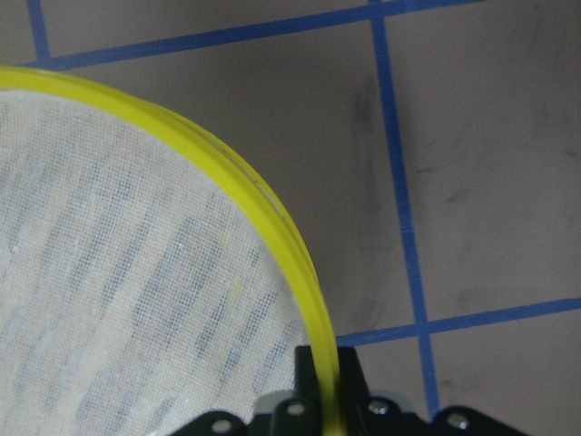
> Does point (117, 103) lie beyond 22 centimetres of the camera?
Nope.
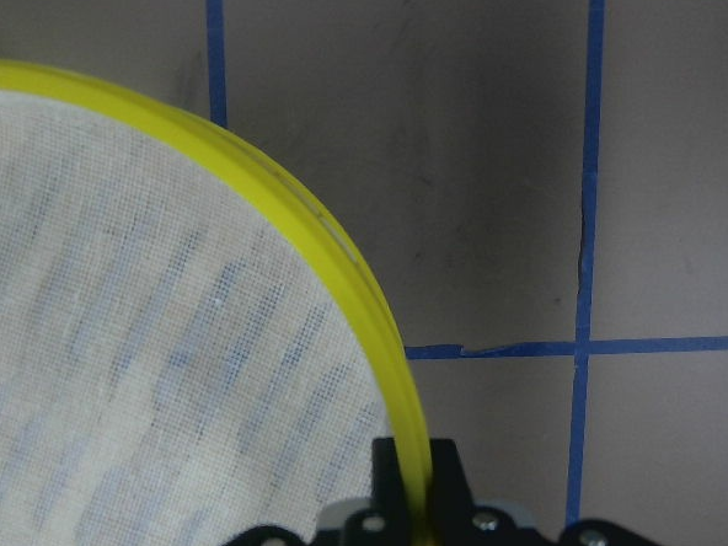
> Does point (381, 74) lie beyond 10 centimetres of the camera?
Yep.
